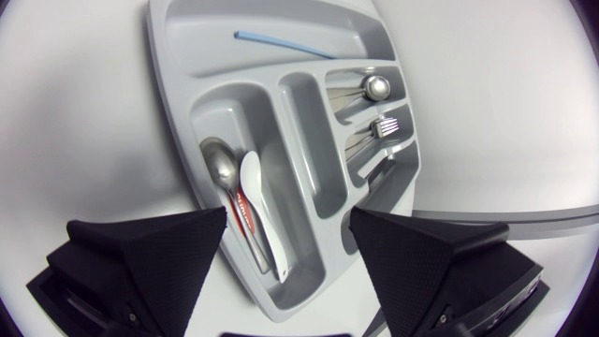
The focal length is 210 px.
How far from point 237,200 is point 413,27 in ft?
1.978

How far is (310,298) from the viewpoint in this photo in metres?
0.167

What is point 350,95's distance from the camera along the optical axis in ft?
0.908

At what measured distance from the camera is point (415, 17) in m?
0.407

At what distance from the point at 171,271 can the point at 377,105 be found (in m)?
0.309

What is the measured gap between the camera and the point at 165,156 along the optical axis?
0.424 feet

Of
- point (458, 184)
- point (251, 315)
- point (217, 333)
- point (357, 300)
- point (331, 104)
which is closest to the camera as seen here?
point (217, 333)

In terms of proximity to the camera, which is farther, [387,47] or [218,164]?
[387,47]

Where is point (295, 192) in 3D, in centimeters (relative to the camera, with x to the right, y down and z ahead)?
(0.3, 2.7, 16.5)

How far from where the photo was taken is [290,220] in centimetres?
18.2

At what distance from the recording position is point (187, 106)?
4.39 inches

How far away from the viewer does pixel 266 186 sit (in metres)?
0.178

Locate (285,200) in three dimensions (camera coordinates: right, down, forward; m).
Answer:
(-0.004, 0.036, 0.176)

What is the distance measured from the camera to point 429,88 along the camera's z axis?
50.0cm

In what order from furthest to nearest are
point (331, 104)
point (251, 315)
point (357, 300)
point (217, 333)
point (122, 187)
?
1. point (357, 300)
2. point (331, 104)
3. point (251, 315)
4. point (217, 333)
5. point (122, 187)

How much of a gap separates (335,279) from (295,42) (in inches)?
10.19

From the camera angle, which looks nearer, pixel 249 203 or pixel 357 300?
pixel 249 203

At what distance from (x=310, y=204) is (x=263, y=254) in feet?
0.206

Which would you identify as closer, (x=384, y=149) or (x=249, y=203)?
(x=249, y=203)

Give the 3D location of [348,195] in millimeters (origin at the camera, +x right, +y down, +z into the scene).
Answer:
(54, 35, 192)

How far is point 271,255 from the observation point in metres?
0.181

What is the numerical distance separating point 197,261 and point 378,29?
0.394 m

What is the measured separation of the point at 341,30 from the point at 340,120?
167mm
